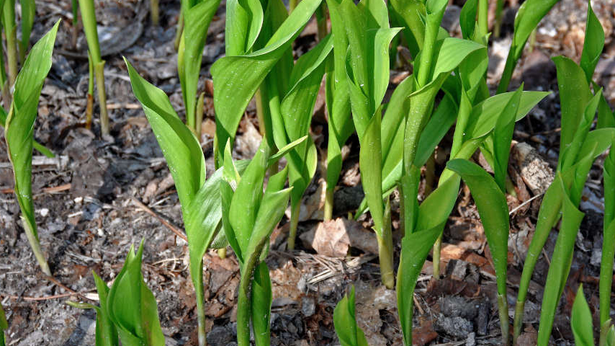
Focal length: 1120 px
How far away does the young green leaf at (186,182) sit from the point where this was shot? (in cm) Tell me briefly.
The z-distance from the camera to the young green leaf at (186,182) is 53.2 centimetres.
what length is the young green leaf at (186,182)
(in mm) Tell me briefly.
The longest measurement of the young green leaf at (186,182) is around 139 millimetres.
